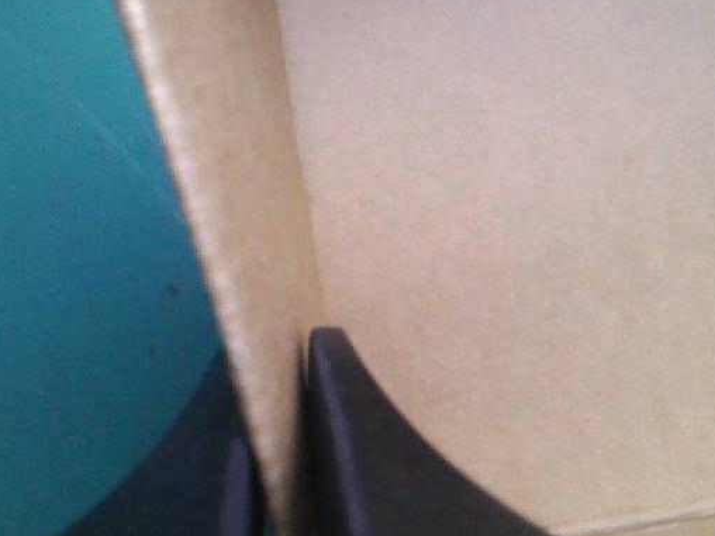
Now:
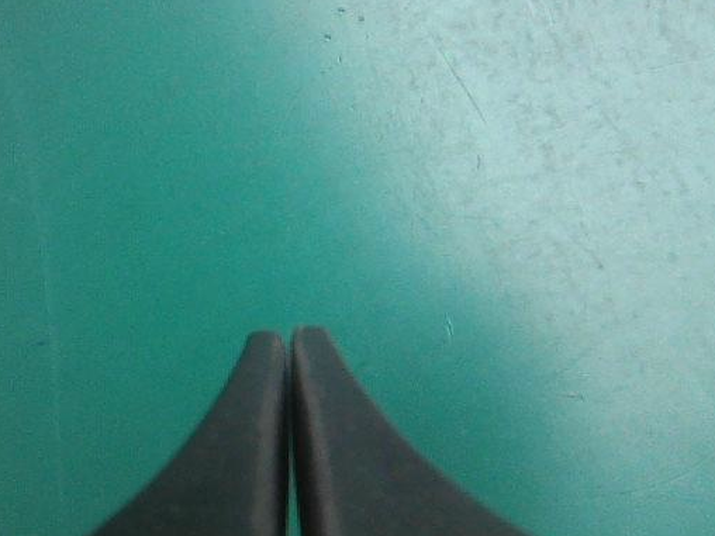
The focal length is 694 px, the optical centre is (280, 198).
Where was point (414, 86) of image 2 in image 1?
out of view
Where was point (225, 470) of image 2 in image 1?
on the gripper
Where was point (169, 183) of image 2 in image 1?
out of view
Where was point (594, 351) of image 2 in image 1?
out of view
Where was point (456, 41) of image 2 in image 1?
out of view
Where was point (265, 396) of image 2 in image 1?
on the gripper
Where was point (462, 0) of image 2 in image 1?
out of view
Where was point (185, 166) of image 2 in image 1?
out of view
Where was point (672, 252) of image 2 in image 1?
out of view
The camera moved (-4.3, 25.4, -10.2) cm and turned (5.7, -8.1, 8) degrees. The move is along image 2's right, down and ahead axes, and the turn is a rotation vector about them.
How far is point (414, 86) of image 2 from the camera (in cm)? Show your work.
Match in image 1: out of view, so can't triangulate
Depth by eye ≈ 30.2 cm
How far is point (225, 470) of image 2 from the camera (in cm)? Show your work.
Match in image 1: it moves with the camera, so can't triangulate
Depth by eye ≈ 7.6 cm
